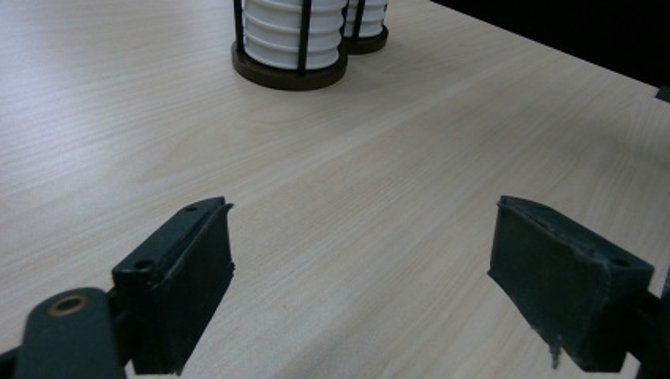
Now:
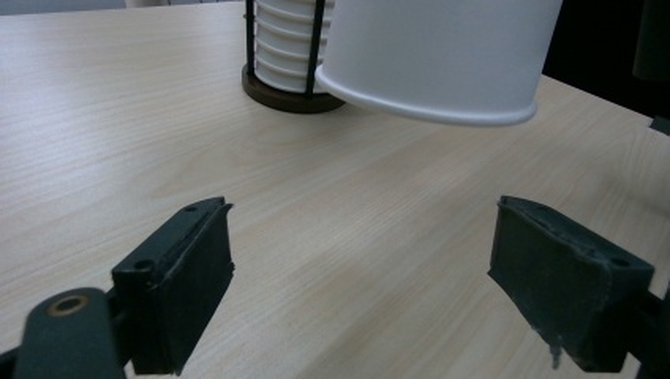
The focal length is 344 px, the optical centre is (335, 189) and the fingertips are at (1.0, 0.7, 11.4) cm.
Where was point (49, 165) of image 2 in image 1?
[32, 150]
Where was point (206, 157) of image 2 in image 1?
[196, 138]
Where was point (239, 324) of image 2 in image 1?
[232, 308]
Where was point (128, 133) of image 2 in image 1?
[114, 115]
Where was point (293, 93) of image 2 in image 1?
[284, 70]
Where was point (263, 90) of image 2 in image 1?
[253, 68]
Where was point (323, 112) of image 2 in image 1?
[317, 89]
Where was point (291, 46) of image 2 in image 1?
[281, 19]
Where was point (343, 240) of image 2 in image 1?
[339, 220]
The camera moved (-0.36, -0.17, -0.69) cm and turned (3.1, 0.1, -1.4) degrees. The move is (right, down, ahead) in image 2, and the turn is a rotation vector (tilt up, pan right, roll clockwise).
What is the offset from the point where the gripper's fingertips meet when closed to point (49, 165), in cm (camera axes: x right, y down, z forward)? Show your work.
Same point in image 1: (32, 150)
Lens distortion: small
Corrected for the turn = (32, 150) rotated by (-3.1, -0.1, 1.4) degrees = (33, 161)
Parallax in x = 33 - 49 = -16 px
Pixels from centre = 33 - 335 = -302 px
Depth = (focal length * move right - pixels from centre * move ahead) / parallax = (344 * (-0.36) - (-302) * (-0.69)) / (-16) = (-123.84 - 208.38) / (-16) = -332.22 / (-16) = 20.8 cm
Right of the camera ≈ -17.5 cm
Down from the camera ≈ -1.5 cm
From the fingertips = (right, down, depth) - fingertips = (-17.5, -1.5, 20.8) - (1.0, 0.7, 11.4) = (-18.5, -2.2, 9.4) cm
Would the fingertips close on that exact spot? no
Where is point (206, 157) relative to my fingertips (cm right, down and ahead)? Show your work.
Same point in image 1: (196, 138)
Lens distortion: small
Corrected for the turn = (196, 138) rotated by (-3.1, -0.1, 1.4) degrees = (197, 153)
Parallax in x = 197 - 206 = -9 px, too small to triangulate
Depth by eye ≈ 23.8 cm
Right of the camera = (x - centre x) * depth / focal length = (206 - 335) * 23.8 / 344 = -8.9 cm
Down from the camera = (y - centre y) * depth / focal length = (157 - 189) * 23.8 / 344 = -2.2 cm
From the fingertips = (right, down, depth) - fingertips = (-8.9, -2.2, 23.8) - (1.0, 0.7, 11.4) = (-9.9, -2.9, 12.4) cm
Would the fingertips close on that exact spot? no
